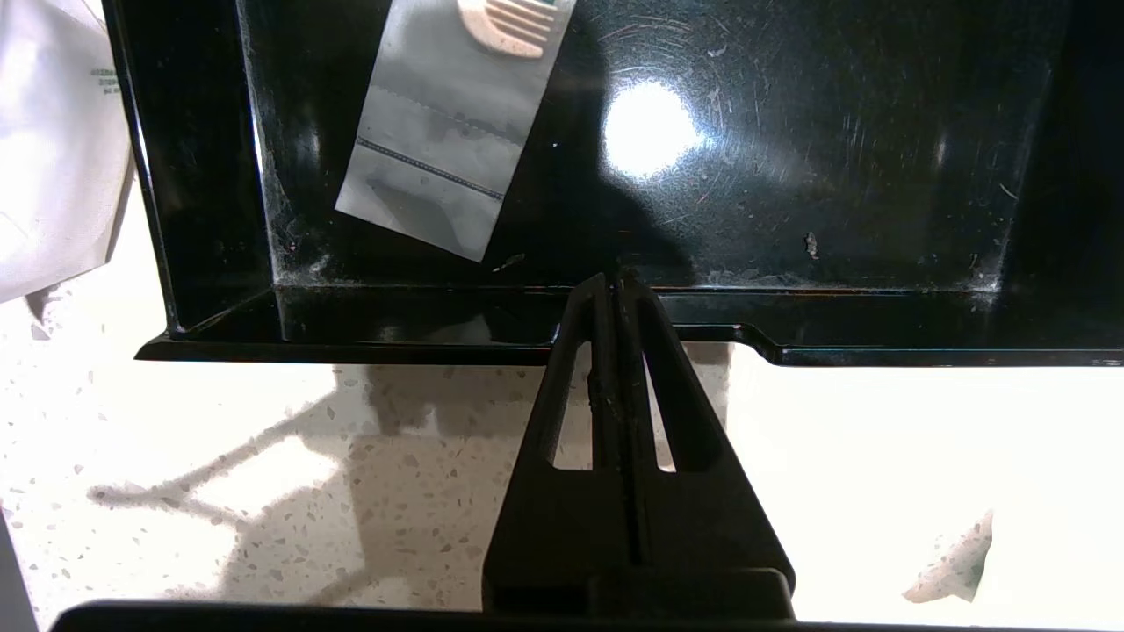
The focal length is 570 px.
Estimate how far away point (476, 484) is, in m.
0.180
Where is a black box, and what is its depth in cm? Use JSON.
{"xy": [789, 219], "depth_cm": 14.8}
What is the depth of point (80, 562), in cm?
18.8
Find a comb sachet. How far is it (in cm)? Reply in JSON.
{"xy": [448, 132], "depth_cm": 14.0}
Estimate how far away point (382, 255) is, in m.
0.151
